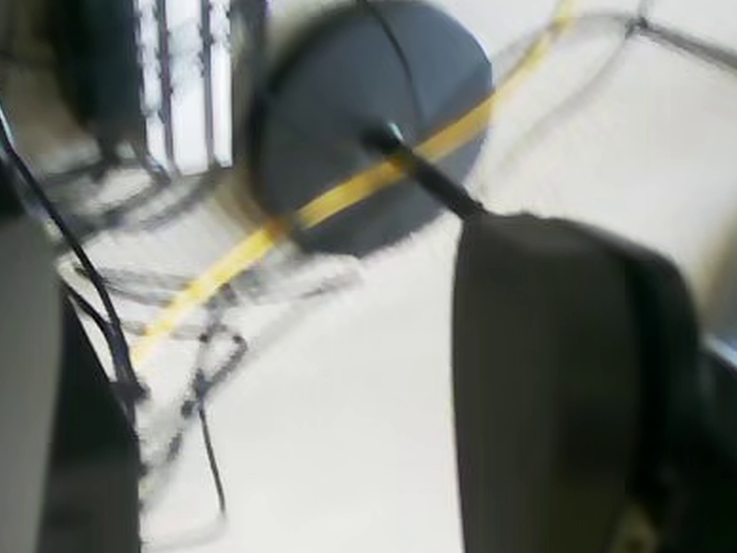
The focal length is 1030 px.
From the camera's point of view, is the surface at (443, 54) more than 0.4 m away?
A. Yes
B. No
A.
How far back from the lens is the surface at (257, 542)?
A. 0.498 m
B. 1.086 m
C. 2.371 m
B.
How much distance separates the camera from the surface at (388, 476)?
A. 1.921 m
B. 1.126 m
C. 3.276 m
B.
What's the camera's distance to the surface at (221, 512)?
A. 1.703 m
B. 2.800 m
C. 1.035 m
C.
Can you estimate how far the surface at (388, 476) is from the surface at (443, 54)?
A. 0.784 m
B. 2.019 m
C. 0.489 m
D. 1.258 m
C.
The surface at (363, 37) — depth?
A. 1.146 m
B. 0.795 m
B.
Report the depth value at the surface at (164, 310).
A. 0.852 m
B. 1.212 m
A.
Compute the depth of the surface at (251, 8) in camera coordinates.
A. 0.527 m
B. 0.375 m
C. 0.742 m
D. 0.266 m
C.
